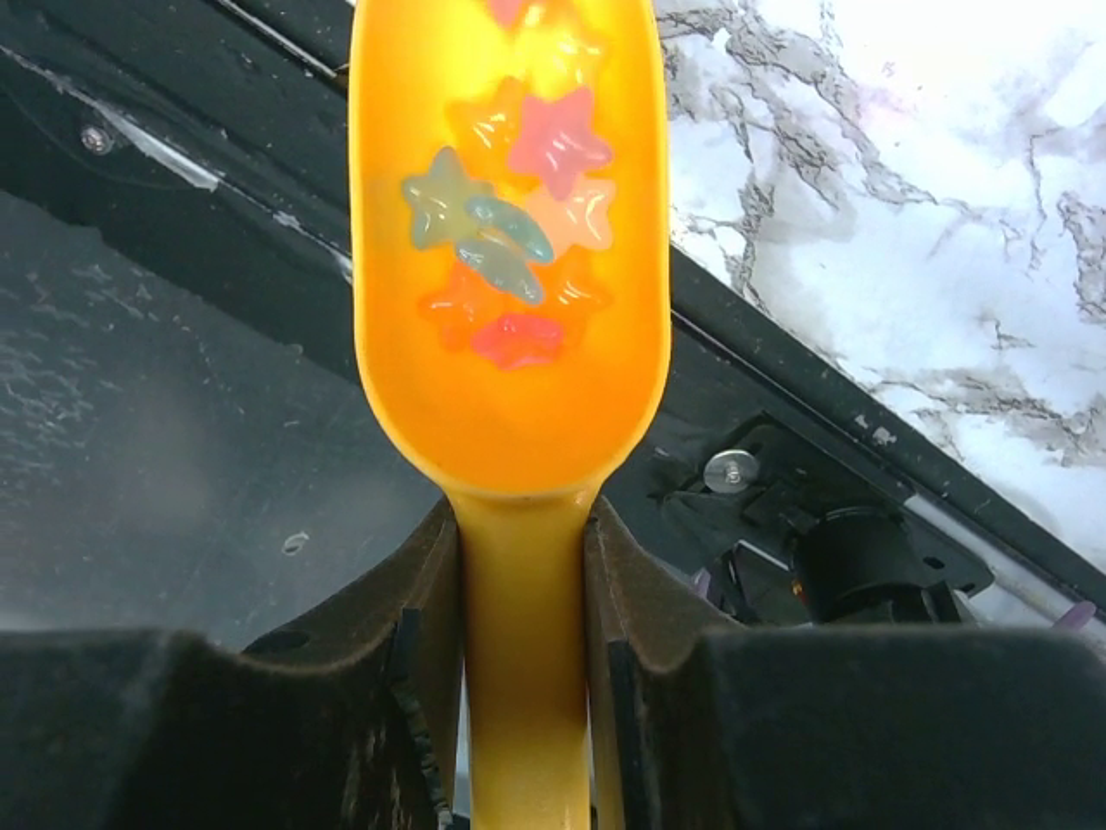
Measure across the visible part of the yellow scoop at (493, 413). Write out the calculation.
True size ≈ 5.2 cm
Endpoints: (378, 416), (654, 411)
Size in the image = √((654 - 378)² + (416 - 411)²) = 276 px
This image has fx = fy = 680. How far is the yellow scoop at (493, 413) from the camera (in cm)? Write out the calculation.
Depth = focal length · true size / size in the image = 680 · 5.2 / 276 = 12.8 cm
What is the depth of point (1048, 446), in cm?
35.8
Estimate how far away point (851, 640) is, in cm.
3.3
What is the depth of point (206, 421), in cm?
37.1
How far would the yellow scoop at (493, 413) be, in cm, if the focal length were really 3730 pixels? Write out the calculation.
Depth = focal length · true size / size in the image = 3730 · 5.2 / 276 = 70.3 cm
